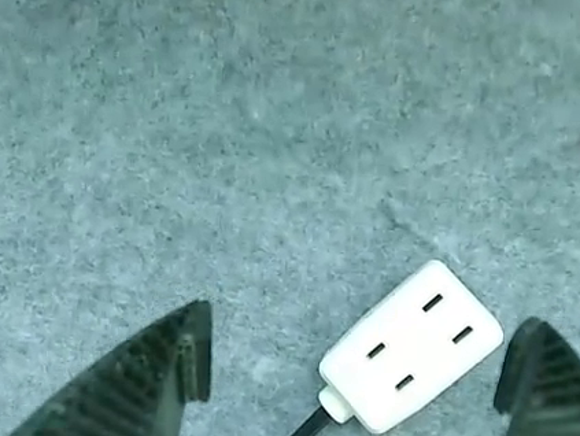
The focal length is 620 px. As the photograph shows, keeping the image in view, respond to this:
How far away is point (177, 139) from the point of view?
0.22 m

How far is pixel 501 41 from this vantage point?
20.1 centimetres

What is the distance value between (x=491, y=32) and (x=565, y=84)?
0.092 ft

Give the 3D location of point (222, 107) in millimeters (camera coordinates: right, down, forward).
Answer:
(-24, -39, 217)

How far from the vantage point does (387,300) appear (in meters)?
0.19

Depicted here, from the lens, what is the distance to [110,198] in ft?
0.73

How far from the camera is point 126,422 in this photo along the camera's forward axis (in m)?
0.09

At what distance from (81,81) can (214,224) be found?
7.6 centimetres

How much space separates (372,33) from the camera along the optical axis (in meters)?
0.21

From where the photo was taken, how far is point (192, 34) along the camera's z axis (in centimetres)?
22.1

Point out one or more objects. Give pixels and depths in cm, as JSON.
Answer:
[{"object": "socket", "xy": [410, 347], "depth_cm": 18.5}]

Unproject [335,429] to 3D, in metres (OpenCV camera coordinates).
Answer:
(0.015, 0.069, 0.205)

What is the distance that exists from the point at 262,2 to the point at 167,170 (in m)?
0.07

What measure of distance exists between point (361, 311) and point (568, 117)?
8.9cm

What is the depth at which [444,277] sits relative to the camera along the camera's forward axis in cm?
18.4
